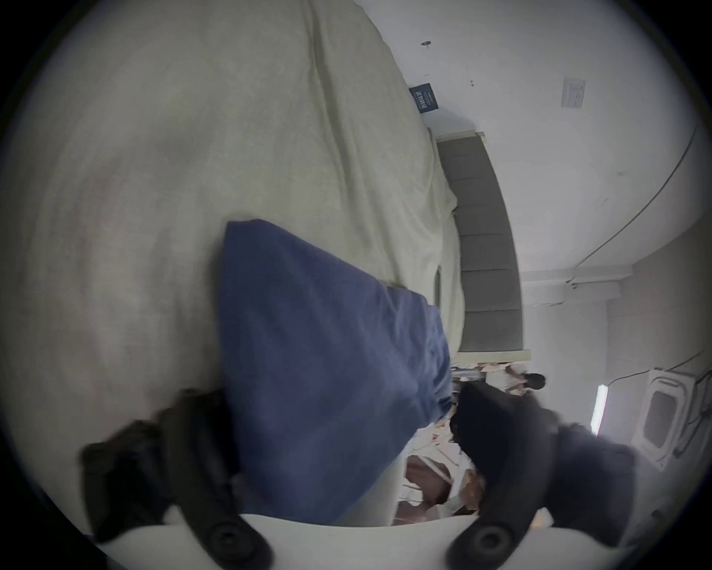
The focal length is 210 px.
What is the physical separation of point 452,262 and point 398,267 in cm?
56.2

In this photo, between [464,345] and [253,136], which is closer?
[253,136]

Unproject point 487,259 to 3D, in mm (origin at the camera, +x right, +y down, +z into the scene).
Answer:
(533, -107, 753)

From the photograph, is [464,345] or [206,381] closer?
[206,381]

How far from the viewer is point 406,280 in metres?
0.29

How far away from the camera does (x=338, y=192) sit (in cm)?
15.6

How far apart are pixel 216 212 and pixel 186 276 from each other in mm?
30

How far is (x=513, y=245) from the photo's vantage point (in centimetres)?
71.4

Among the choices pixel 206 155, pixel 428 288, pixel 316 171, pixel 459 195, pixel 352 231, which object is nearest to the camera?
pixel 206 155

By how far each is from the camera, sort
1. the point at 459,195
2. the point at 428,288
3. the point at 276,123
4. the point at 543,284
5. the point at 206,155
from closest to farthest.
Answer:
the point at 206,155
the point at 276,123
the point at 428,288
the point at 459,195
the point at 543,284

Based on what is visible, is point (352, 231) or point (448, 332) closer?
point (352, 231)

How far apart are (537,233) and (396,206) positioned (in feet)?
9.17

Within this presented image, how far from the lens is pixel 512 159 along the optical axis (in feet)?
3.40

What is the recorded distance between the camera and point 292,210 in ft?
0.38

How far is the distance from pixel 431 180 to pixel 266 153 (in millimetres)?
578

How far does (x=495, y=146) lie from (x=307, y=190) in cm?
151.7

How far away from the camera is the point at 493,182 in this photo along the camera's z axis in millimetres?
790

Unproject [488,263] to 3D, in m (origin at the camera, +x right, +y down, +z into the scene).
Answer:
(0.536, -0.091, 0.749)

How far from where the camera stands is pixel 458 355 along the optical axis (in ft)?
2.51

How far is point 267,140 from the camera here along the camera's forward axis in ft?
0.31

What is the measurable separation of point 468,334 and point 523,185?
1467 millimetres

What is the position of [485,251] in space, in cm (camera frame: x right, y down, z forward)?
(53.4, -14.3, 76.2)

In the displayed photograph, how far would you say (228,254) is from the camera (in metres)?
0.07
